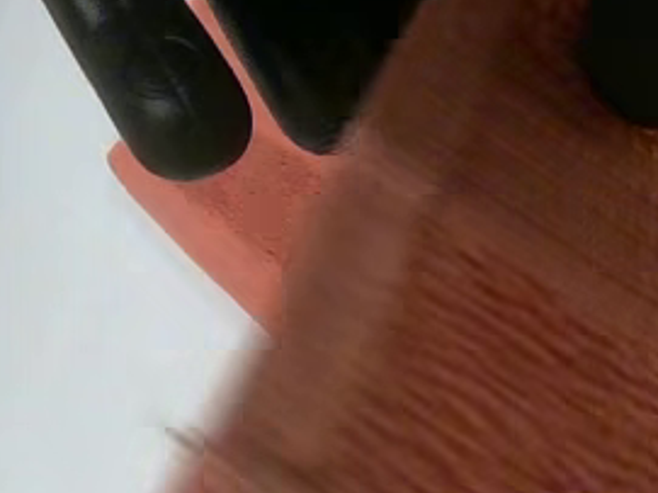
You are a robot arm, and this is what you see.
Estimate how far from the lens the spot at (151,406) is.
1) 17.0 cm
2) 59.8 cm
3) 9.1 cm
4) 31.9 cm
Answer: 4
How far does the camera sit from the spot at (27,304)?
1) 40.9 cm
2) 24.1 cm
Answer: 1
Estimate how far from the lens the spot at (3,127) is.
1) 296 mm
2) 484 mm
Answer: 2
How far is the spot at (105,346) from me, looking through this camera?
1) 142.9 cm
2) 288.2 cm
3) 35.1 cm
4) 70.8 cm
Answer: 3
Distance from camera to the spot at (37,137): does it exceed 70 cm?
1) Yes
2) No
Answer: 2
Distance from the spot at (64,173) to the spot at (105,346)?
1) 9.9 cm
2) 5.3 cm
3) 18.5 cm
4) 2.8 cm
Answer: 1
